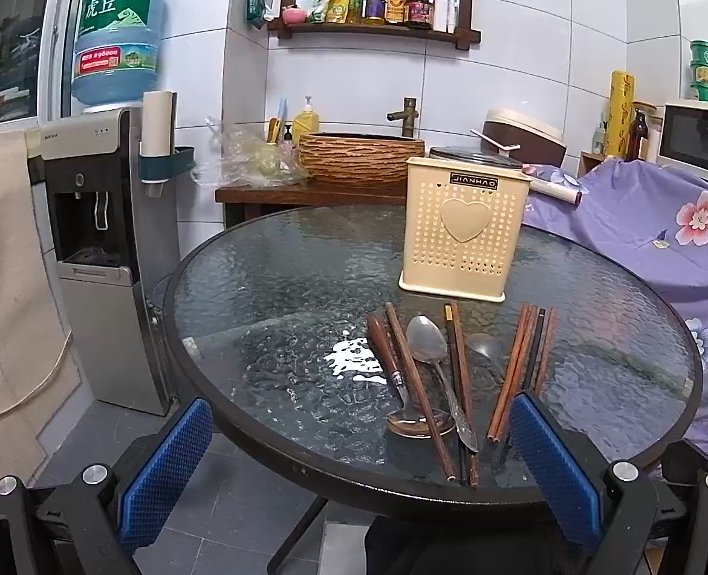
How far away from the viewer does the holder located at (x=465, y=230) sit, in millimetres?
405 mm.
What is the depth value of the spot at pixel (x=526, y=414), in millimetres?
95 mm.
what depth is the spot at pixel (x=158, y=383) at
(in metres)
1.020 m.
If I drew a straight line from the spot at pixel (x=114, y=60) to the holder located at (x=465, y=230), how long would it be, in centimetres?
93.8 cm.
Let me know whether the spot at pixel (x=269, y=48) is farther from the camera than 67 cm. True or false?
True.
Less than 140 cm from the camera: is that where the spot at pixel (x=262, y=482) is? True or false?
True.
